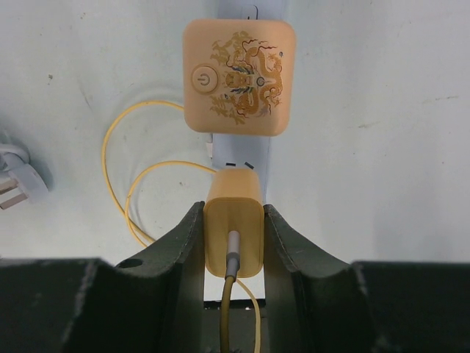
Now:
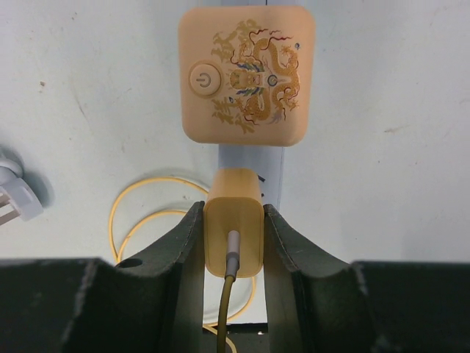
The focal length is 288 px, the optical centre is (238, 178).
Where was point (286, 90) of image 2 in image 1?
[271, 90]
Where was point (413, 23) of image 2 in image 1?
[383, 33]
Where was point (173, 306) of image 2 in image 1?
on the gripper
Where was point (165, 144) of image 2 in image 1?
[164, 134]
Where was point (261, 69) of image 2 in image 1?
[251, 72]
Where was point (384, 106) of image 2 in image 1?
[358, 104]
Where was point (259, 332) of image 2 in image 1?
[247, 308]
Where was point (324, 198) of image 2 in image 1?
[306, 185]
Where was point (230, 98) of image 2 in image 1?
[225, 95]
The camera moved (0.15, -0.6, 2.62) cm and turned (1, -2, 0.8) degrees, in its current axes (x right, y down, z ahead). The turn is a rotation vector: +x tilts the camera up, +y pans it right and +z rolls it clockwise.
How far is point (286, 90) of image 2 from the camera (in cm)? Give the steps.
Same point in image 1: (271, 90)
Lens distortion: small
Without the rotation = (271, 90) rotated by (-1, 2, -0.8) degrees = (280, 95)
Parallax in x = 280 - 286 = -6 px, too small to triangulate
Depth: about 11.9 cm
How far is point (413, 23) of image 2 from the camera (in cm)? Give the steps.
Same point in image 1: (383, 33)
Lens distortion: small
Without the rotation = (383, 33) rotated by (-1, 2, -0.8) degrees = (392, 35)
Parallax in x = 392 - 413 = -21 px
Pixels from centre = 392 - 238 = 154 px
Depth = (focal length * move right - pixels from centre * move ahead) / parallax = (288 * 0.15 - 154 * 2.62) / (-21) = (43.2 - 403.48) / (-21) = -360.28 / (-21) = 17.2 cm
